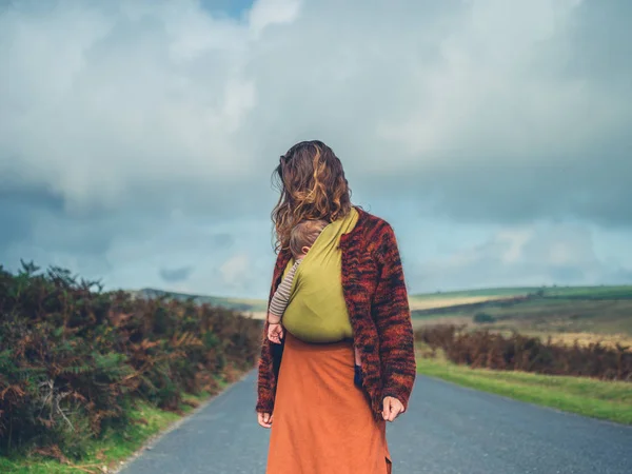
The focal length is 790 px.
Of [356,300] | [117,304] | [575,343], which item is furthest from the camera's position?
[575,343]

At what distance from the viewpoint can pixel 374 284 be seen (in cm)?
359

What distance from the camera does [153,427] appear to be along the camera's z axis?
1156 centimetres

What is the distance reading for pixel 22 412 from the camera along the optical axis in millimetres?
7539

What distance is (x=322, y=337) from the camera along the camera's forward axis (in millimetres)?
3535

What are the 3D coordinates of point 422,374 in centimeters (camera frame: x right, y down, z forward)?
(443, 570, 3256)

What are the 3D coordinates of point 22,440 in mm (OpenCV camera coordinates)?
(-2887, 2006, 7727)

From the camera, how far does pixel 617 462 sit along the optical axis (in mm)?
8922

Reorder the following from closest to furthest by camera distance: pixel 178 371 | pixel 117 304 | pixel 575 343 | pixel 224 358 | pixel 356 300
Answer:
pixel 356 300 → pixel 117 304 → pixel 178 371 → pixel 224 358 → pixel 575 343

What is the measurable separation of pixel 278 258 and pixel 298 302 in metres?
0.37

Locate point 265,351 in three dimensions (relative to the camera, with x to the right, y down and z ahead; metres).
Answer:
(-0.24, 0.56, 3.83)

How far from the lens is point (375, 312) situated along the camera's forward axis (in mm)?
3611

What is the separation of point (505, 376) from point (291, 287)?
26.9 metres

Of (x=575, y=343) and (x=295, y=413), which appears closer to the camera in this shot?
(x=295, y=413)

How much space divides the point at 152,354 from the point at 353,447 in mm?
10127

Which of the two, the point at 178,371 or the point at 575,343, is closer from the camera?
the point at 178,371

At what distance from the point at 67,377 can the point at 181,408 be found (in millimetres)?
6385

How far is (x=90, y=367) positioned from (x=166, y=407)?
525cm

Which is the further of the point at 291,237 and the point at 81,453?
the point at 81,453

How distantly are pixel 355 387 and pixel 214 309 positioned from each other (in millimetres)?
25427

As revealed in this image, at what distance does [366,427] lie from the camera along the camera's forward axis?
3.60m

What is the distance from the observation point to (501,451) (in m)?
9.78

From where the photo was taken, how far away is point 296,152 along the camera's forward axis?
12.3 ft
